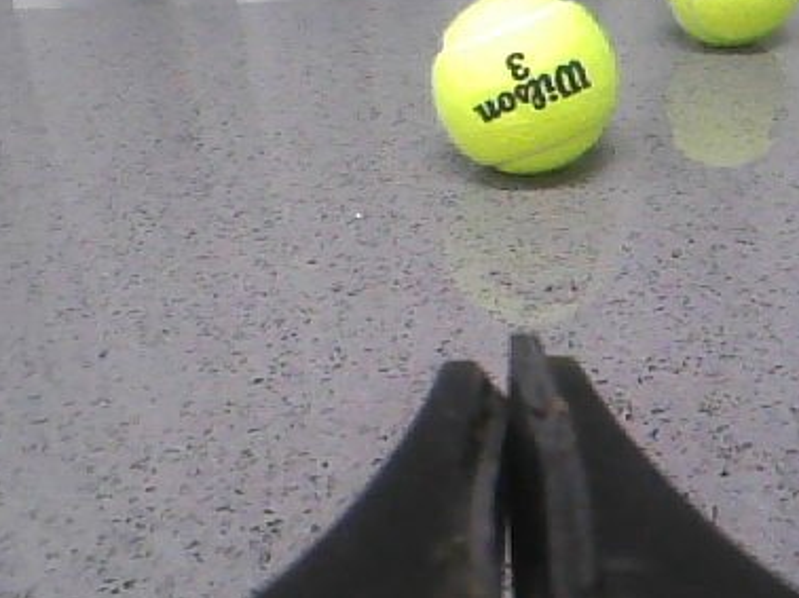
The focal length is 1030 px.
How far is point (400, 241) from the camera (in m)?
0.343
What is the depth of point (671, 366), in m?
0.269
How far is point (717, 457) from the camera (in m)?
0.236
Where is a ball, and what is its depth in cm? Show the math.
Position in the image: (527, 68)
Endpoints: (439, 52), (612, 110)
Size in the image = √((612 − 439)² + (110 − 52)²) = 182 px
Physical size ≈ 6.5 cm
Depth = focal length × physical size ÷ size in the image = 1030 × 6.5 ÷ 182 = 36.8 cm
